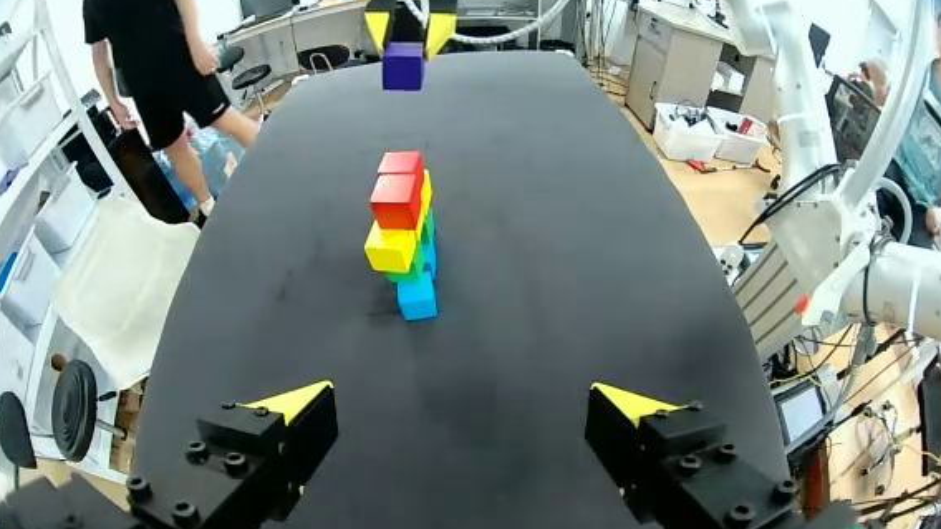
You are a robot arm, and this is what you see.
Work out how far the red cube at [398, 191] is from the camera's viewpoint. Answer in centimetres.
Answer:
24.9 centimetres
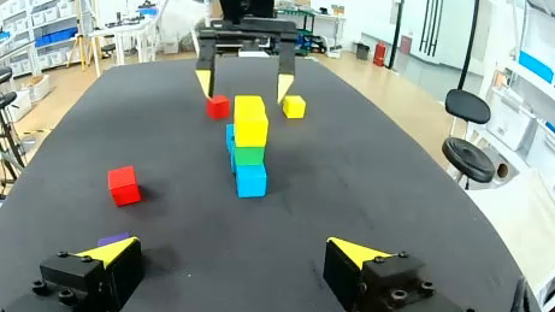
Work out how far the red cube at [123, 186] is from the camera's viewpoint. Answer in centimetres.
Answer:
24.6 centimetres
